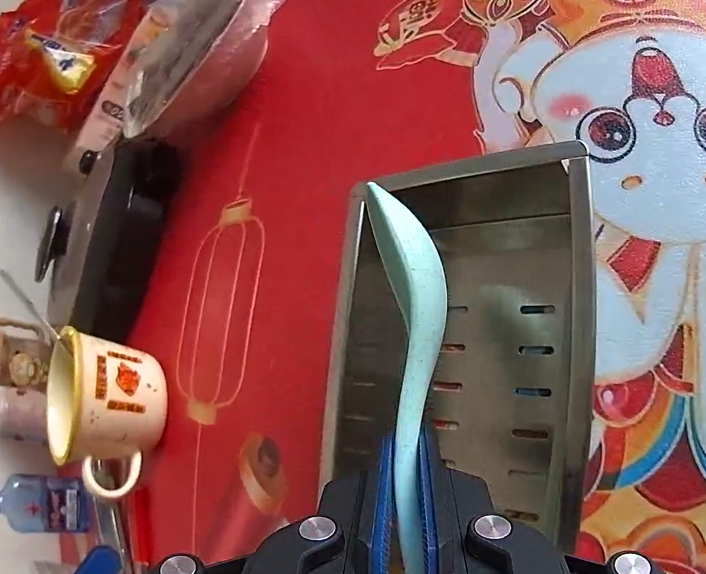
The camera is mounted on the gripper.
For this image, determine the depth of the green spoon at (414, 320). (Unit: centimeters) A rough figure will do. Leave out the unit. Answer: 12
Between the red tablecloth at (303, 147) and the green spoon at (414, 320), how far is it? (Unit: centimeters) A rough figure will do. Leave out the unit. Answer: 20
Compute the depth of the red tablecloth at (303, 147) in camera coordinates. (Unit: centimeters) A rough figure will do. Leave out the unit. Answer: 28
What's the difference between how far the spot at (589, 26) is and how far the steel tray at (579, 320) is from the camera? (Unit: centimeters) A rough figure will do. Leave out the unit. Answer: 6
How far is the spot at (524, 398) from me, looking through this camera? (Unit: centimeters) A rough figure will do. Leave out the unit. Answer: 15
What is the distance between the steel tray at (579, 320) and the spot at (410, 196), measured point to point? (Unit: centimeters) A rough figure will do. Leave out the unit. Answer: 8
